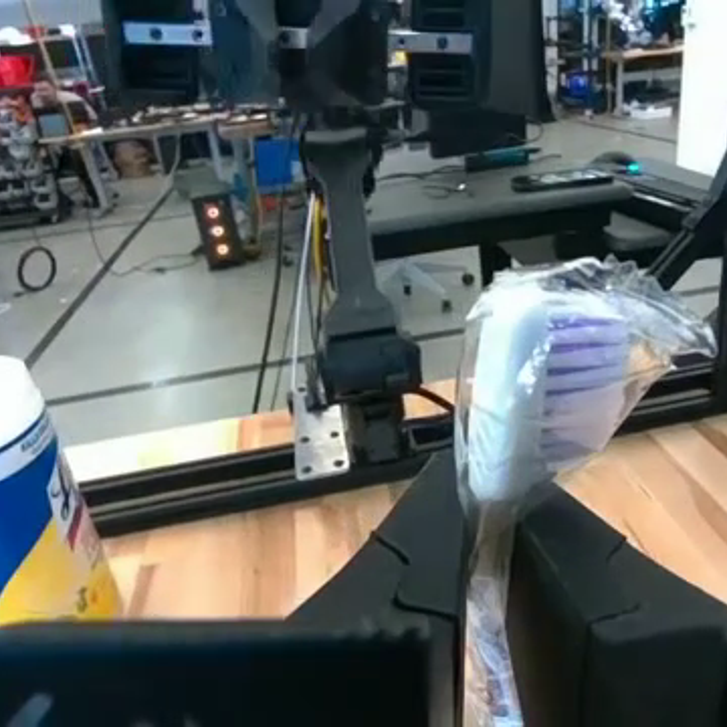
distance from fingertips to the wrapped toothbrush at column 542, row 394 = 3.9 cm
